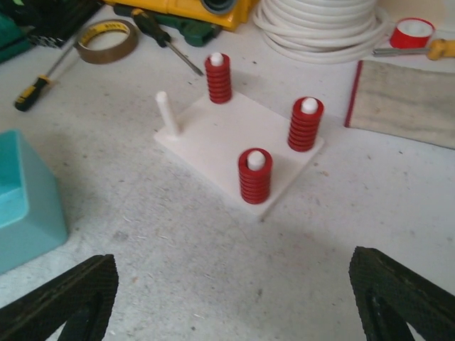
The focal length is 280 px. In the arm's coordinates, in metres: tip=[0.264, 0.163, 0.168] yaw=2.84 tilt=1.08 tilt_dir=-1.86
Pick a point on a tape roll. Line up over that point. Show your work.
Tape roll: pixel (109, 55)
Going straight down, the gripper lands at: (236, 319)
Gap right in the picture ≈ -0.188 m
Gap up in the picture ≈ 0.357 m
Picture right, in the arm's axes = (cos(yaw), sin(yaw)) = (cos(2.84), sin(2.84)) = (-0.955, 0.297)
Picture up, in the arm's axes = (-sin(yaw), cos(yaw)) = (-0.297, -0.955)
Move = gap right × picture right + gap up × picture up = -0.188 × (-0.955, 0.297) + 0.357 × (-0.297, -0.955) = (0.074, -0.397) m
Goal = tip + move = (0.264, 0.163) + (0.074, -0.397) = (0.338, -0.234) m
Length of the move = √(0.074² + (-0.397)²) = 0.404 m
Lined up before the move (within 0.02 m)? 0.404 ≥ 0.02, so no
